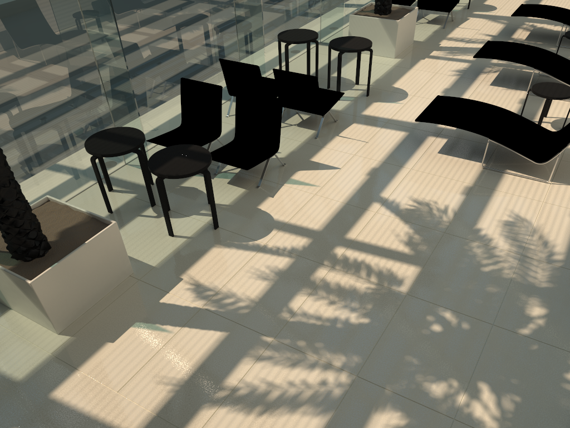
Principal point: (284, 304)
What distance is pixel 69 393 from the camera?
4.03m

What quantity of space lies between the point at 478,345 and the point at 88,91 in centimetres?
525

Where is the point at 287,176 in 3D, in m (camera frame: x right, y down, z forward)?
(0.03, -1.68, 6.36)

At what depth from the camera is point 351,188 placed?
20.1 ft

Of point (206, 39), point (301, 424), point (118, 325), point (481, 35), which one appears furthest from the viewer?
point (481, 35)

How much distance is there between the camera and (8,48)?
16.0ft

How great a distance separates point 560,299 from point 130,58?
5747mm

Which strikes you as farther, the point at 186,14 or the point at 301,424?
the point at 186,14

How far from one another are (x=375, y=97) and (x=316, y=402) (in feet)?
19.9

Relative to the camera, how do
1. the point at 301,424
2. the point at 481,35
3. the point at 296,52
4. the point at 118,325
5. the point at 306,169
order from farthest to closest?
the point at 481,35, the point at 296,52, the point at 306,169, the point at 118,325, the point at 301,424

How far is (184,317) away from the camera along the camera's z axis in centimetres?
460

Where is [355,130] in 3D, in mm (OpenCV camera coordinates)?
(1051, -2598, 7243)

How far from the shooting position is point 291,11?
8.86 meters

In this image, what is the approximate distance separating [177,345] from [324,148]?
3.91m

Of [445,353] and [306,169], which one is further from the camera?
[306,169]

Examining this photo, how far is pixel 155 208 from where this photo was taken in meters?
5.94

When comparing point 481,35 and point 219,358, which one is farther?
point 481,35

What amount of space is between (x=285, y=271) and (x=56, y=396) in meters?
2.41

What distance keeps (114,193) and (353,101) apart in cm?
420

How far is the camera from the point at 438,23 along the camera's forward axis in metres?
10.8

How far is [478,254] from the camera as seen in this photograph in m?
5.11

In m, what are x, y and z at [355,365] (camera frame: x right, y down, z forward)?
(0.60, 0.52, 4.14)

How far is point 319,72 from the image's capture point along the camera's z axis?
29.4ft
